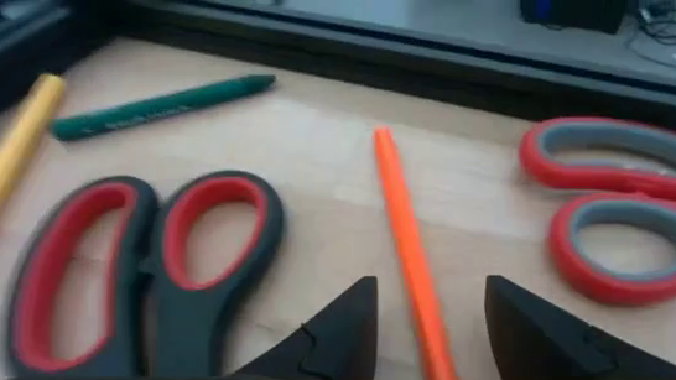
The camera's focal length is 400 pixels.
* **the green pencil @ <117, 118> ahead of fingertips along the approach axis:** 2.6 inches
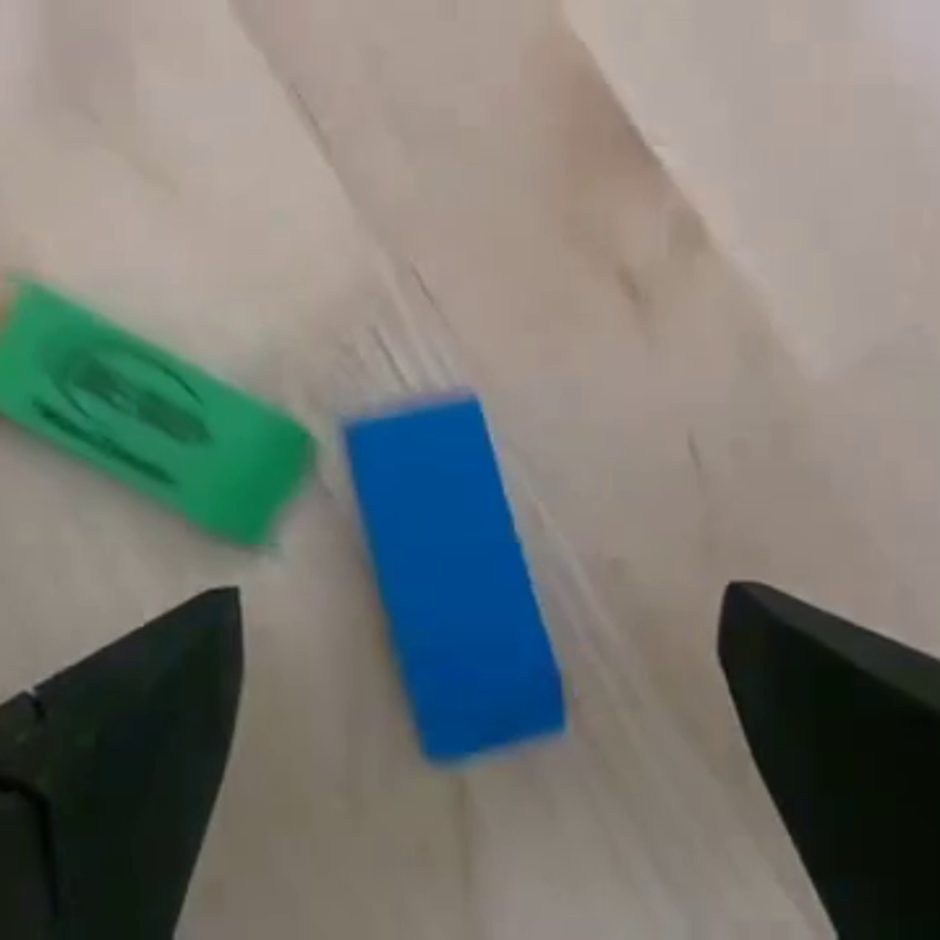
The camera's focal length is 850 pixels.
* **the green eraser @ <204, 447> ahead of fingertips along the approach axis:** 0.8 inches
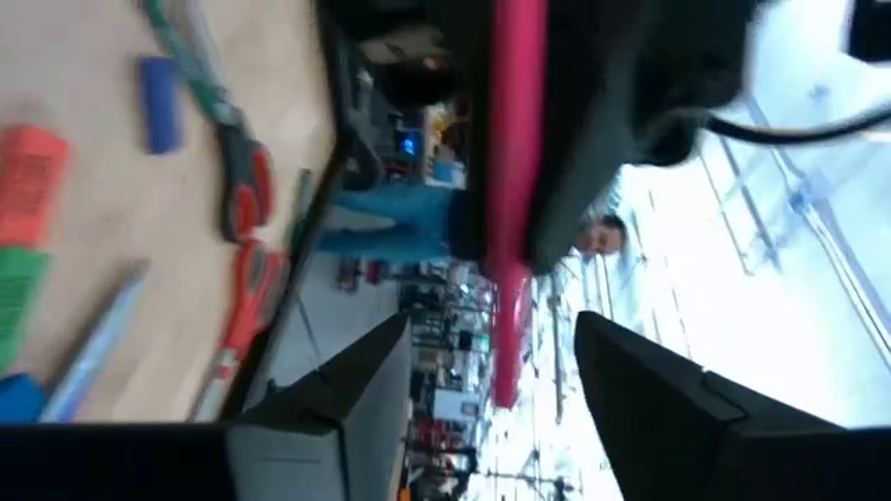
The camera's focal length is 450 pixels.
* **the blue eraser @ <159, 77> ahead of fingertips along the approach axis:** 5.9 inches
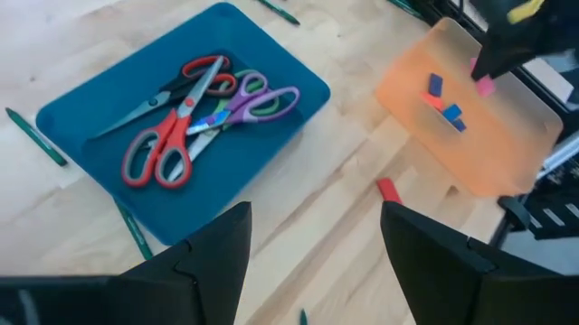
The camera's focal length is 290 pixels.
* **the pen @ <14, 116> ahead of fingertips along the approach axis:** 8.4 inches
